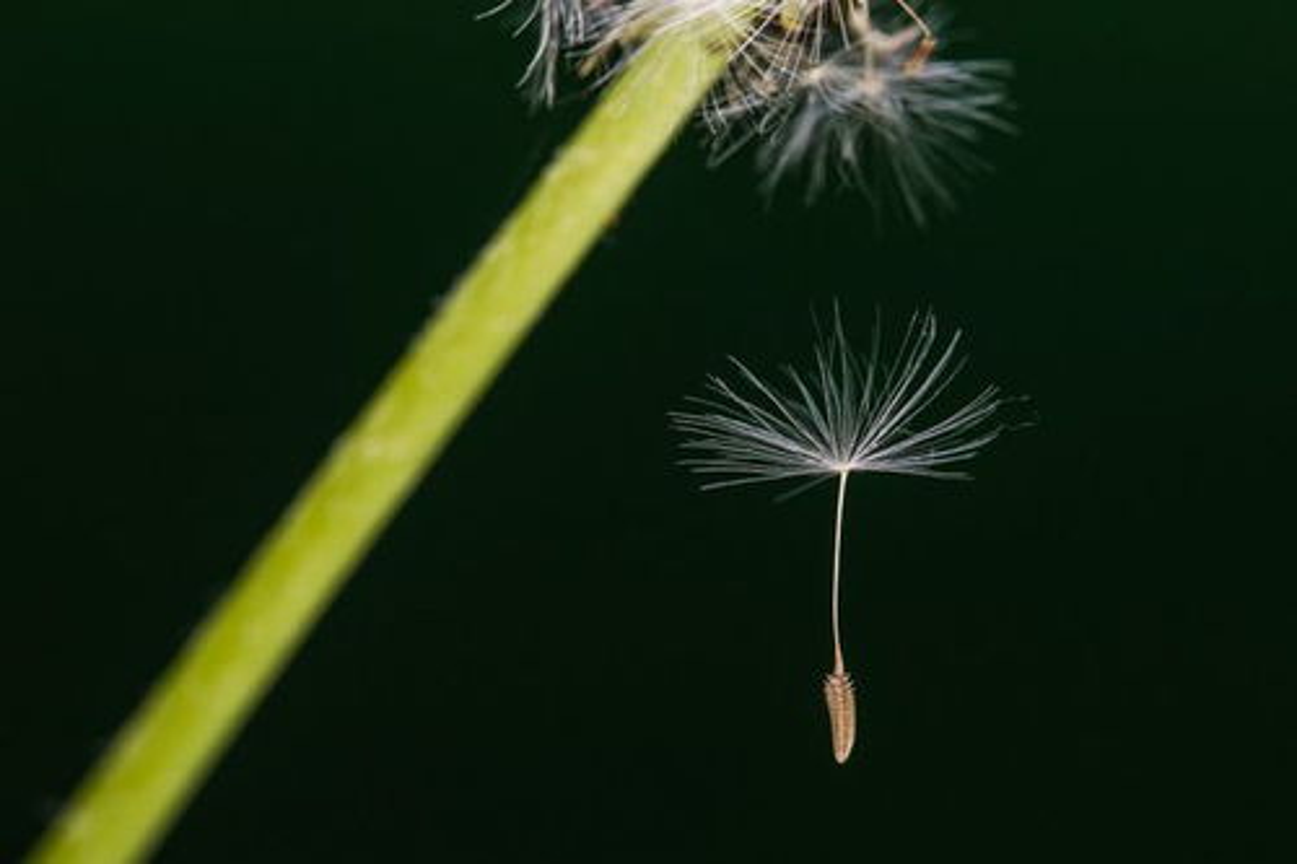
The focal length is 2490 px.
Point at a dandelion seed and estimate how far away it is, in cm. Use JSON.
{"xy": [839, 439], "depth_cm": 11.6}
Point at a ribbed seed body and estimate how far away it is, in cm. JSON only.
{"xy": [841, 714], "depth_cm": 9.7}
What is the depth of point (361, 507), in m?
0.080
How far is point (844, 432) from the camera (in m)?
0.117
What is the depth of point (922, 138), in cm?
12.7
